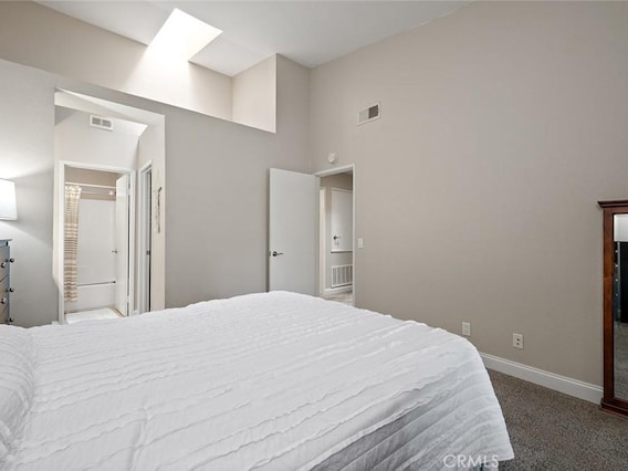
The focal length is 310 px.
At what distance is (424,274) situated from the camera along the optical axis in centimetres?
320

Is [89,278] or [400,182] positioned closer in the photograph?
[400,182]

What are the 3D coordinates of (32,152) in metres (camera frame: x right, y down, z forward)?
(-2.54, -0.75, 2.74)

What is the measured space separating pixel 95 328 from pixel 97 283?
13.3ft

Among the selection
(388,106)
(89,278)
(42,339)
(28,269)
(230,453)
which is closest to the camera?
(230,453)

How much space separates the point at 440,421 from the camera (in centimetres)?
104

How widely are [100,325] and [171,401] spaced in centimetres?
100

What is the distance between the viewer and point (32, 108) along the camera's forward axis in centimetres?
272

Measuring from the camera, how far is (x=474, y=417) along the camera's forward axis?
46.3 inches

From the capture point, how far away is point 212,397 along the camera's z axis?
0.87 metres

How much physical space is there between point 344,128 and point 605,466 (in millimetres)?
3676

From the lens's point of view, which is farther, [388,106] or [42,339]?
[388,106]

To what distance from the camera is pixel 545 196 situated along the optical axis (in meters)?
2.45

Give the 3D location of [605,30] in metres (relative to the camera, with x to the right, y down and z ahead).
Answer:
(2.08, -1.47, 2.20)

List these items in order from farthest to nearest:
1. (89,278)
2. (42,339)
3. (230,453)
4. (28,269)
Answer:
(89,278), (28,269), (42,339), (230,453)

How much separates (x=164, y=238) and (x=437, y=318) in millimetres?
2901

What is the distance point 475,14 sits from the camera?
9.38 feet

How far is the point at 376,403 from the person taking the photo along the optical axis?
89cm

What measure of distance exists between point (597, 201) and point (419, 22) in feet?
7.97

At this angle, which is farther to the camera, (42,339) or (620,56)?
(620,56)

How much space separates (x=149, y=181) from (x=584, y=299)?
4775 millimetres

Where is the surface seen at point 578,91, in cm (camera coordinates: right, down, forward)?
(199, -108, 231)

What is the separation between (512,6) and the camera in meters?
2.62
